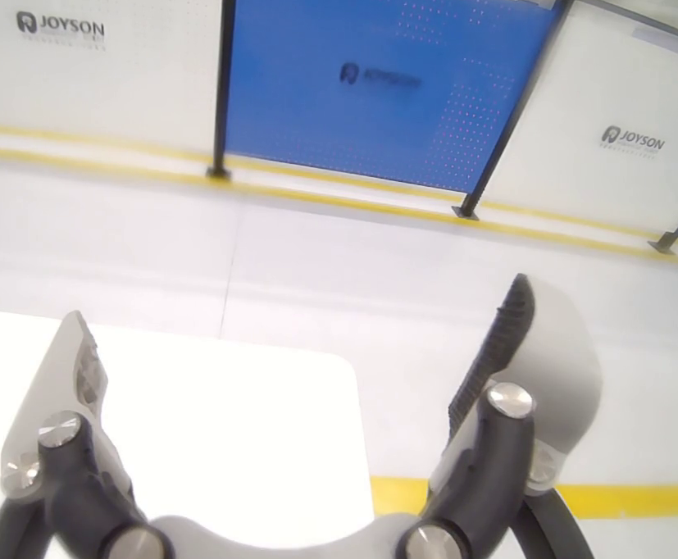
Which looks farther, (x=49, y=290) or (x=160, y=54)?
(x=160, y=54)

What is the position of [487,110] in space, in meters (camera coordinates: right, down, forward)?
(0.748, -0.862, 2.104)

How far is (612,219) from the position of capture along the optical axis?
2.649 meters

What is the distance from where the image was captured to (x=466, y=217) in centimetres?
231.8

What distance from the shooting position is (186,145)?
202.8 cm

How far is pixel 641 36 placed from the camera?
1.970 meters

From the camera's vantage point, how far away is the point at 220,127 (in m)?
1.969

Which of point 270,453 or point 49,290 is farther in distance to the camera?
point 49,290

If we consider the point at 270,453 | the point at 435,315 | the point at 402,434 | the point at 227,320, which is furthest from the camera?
the point at 435,315

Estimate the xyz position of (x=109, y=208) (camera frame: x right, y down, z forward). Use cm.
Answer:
(-102.3, -31.4, 164.8)

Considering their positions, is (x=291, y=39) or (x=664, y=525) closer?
(x=664, y=525)

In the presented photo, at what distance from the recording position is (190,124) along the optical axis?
6.436ft

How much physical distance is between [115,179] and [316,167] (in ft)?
3.398

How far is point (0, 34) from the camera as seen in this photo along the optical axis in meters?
1.607

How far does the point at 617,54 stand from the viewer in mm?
2012

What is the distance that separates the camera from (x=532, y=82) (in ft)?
6.699

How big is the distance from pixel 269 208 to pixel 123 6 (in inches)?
42.71

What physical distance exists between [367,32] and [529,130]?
3.358 feet

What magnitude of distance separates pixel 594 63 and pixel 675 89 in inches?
20.17

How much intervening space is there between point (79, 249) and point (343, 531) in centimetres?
152.8

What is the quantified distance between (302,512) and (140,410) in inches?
7.48

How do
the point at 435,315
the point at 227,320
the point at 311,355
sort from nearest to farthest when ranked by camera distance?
the point at 311,355 → the point at 227,320 → the point at 435,315

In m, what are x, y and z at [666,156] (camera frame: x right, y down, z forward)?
(1.879, -0.702, 2.382)
